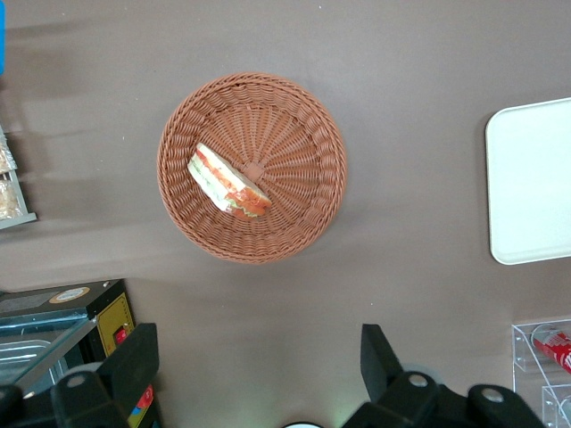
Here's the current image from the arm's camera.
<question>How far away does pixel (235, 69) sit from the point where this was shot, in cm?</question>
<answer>55.5</answer>
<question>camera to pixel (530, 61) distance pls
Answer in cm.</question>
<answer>53.7</answer>
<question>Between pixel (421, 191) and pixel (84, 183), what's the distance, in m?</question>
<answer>0.586</answer>
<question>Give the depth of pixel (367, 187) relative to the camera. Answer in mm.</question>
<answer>590</answer>
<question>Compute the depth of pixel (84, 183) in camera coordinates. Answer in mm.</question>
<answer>606</answer>
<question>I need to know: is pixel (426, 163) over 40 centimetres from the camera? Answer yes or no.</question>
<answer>yes</answer>
